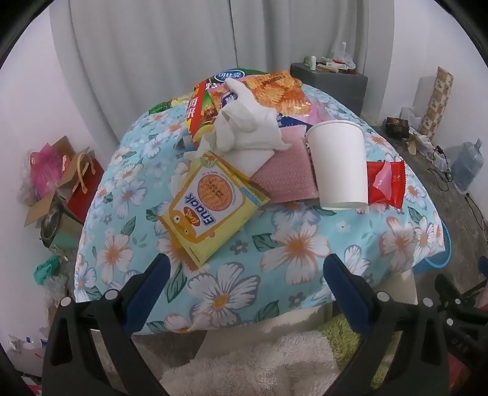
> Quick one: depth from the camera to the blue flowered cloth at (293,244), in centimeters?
17.6 centimeters
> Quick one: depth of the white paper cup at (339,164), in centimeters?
16.0 centimeters
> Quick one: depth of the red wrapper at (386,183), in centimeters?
17.8 centimeters
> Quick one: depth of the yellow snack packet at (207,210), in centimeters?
19.3 centimeters
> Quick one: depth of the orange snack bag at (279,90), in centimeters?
25.0 centimeters
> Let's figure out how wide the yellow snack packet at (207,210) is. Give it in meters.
0.096 meters
